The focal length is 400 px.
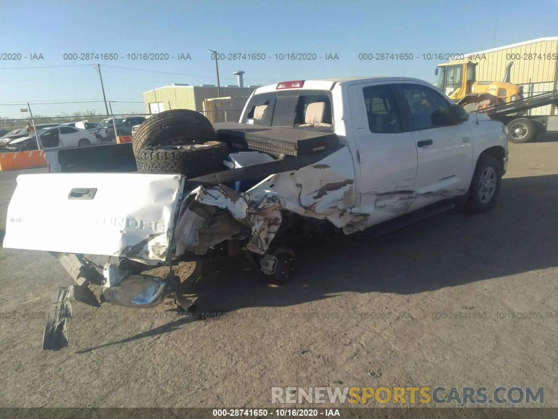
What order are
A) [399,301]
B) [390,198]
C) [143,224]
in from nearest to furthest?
[143,224] < [399,301] < [390,198]

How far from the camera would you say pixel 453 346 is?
3.08 m

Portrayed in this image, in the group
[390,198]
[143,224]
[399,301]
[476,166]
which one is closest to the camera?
[143,224]

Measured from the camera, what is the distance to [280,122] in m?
5.09

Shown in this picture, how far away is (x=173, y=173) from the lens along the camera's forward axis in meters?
3.55

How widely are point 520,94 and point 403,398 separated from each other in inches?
713

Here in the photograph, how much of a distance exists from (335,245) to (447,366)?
248 centimetres

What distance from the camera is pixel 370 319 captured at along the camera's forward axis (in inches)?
137

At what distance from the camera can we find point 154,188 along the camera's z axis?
3.04 m

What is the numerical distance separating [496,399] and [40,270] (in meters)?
4.85

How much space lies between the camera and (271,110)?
5273mm

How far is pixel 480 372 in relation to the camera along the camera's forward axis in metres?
2.79

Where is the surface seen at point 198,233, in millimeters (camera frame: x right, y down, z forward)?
(-671, 201, 3283)

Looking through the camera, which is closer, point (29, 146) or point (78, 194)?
point (78, 194)

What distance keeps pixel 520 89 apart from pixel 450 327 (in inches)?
719

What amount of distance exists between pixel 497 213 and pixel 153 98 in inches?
1780

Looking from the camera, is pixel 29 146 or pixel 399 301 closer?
pixel 399 301

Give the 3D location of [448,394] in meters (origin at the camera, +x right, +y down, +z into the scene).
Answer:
(1.12, 1.22, 2.62)

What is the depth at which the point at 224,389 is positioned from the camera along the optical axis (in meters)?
2.71

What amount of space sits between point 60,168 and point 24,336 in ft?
5.38

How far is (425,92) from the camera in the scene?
5.20 metres

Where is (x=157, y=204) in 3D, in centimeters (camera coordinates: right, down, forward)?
(-92, -3, 300)

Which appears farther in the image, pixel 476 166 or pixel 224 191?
pixel 476 166
